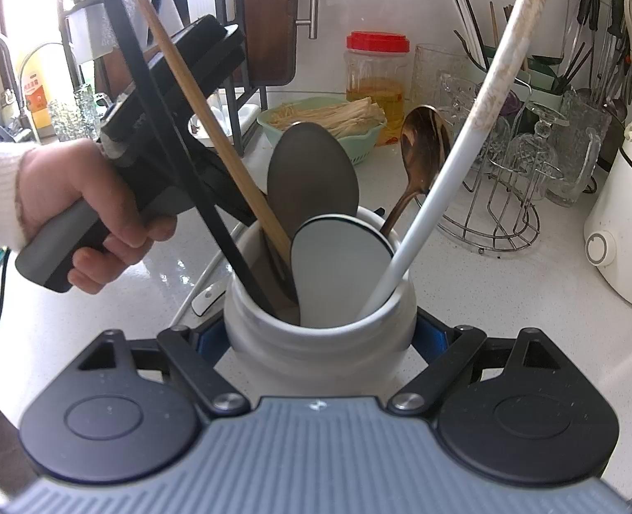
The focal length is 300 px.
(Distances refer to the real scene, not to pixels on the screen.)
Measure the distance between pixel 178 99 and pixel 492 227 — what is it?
0.326 meters

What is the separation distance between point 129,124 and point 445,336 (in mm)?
161

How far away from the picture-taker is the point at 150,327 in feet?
0.754

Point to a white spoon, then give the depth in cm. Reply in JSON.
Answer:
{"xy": [339, 265], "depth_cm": 10.2}

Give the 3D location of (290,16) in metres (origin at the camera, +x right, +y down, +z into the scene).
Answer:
(-0.038, -0.348, 0.343)

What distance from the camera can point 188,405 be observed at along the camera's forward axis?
5.3cm

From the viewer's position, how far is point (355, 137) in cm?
31.9

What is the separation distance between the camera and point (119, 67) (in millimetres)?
380

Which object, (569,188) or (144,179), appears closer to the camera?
(144,179)

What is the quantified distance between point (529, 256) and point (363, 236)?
11.06 inches

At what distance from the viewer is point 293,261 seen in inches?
4.08

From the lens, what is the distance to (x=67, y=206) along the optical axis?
127 mm

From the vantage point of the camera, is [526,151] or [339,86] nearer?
[526,151]

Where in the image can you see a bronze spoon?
(422,141)

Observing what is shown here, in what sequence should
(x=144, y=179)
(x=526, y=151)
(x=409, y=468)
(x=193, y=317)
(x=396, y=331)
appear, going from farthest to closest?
(x=526, y=151), (x=193, y=317), (x=144, y=179), (x=396, y=331), (x=409, y=468)

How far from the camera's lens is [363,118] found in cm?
31.1

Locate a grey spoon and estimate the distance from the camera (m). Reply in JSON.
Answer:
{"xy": [311, 170], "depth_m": 0.107}

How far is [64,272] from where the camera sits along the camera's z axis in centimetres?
14.1

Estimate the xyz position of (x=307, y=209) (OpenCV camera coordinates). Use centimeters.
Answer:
(-0.3, -1.7, 11.1)

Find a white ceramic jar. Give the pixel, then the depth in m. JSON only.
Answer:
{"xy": [273, 348], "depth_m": 0.093}

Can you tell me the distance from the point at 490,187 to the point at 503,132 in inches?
3.57

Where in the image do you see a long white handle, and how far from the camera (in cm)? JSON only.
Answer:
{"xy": [458, 170], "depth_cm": 7.6}

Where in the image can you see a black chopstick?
(216,216)
